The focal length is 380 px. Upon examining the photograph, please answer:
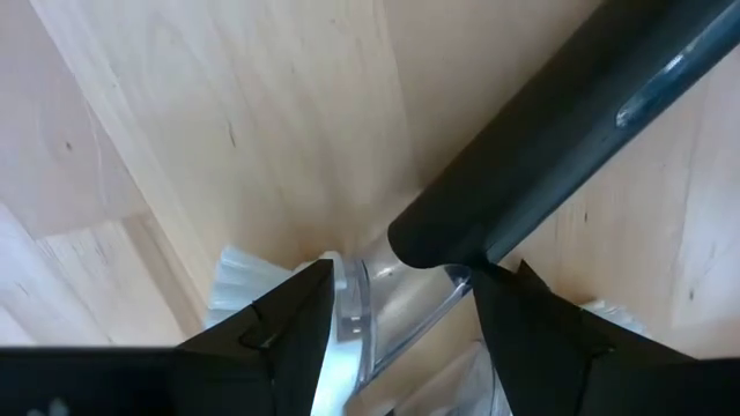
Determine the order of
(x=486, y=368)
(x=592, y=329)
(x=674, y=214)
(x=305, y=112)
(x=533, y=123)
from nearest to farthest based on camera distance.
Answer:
(x=592, y=329)
(x=533, y=123)
(x=305, y=112)
(x=674, y=214)
(x=486, y=368)

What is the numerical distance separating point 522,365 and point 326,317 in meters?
0.045

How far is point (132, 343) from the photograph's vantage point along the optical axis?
15.3 cm

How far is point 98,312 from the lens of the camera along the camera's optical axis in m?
0.144

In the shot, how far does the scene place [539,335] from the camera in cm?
7.4

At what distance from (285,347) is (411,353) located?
0.107 m

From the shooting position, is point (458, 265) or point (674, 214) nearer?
point (458, 265)

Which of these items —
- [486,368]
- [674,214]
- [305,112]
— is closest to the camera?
[305,112]

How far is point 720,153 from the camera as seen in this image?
0.399 feet

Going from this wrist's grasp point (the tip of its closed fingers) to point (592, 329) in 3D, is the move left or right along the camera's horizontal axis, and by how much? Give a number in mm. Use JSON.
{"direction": "right", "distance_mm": 29}

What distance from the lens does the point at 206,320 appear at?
0.137 meters

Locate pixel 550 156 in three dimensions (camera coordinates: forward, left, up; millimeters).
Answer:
(90, -43, 13)

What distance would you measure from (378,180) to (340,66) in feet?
0.121

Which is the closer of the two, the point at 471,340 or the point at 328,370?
the point at 328,370

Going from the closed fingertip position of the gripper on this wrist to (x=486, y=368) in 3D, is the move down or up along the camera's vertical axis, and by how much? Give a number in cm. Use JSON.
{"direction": "down", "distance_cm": 4.8}

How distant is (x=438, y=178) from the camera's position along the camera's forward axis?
0.109m

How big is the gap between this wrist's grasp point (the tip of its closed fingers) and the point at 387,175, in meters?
0.034

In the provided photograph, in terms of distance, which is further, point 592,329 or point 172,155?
point 172,155

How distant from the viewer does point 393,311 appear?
113mm

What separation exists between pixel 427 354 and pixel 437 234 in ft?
0.247

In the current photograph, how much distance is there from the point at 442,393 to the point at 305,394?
0.111 metres

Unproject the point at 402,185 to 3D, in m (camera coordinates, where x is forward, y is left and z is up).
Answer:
(0.123, -0.010, 0.009)

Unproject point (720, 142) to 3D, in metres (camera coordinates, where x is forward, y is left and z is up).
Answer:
(0.120, -0.112, 0.023)

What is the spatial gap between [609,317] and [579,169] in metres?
0.088

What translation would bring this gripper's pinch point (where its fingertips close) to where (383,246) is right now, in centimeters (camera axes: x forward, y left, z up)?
(0.6, 0.7, 0.8)

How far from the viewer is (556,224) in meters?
0.132

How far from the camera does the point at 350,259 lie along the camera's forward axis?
0.123m
